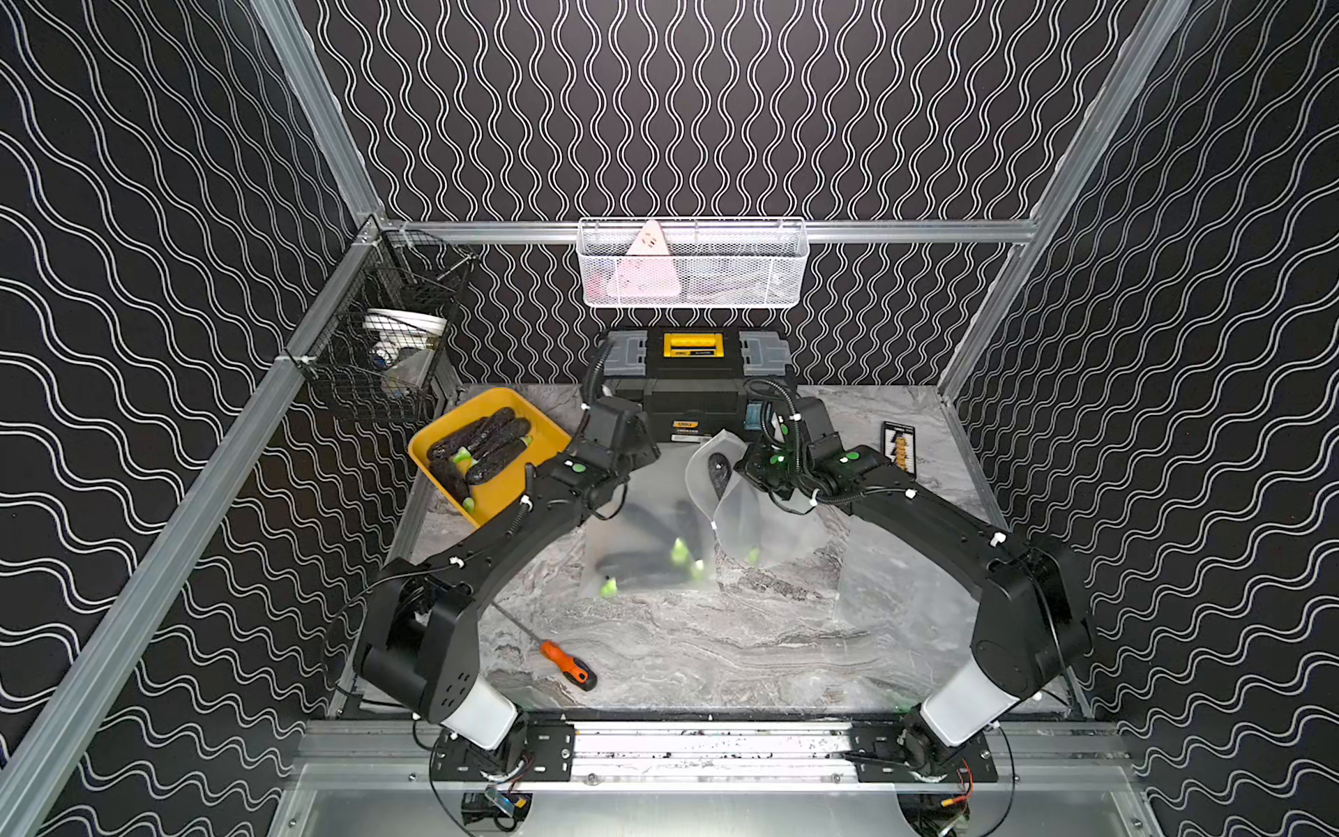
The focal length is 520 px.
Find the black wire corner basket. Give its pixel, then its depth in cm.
(379, 340), 88.5 cm
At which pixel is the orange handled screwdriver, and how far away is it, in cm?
(575, 669), 81.0 cm
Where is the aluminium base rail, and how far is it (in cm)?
(335, 755), 77.3 cm
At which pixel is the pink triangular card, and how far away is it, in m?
(648, 270), 0.883 m
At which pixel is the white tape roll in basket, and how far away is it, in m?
(392, 328), 0.805 m
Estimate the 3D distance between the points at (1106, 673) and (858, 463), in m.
0.572
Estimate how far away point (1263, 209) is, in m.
0.577
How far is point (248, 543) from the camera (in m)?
0.668
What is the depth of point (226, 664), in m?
0.640
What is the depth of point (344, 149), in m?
0.829
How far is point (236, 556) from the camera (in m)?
0.649
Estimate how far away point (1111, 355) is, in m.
1.158
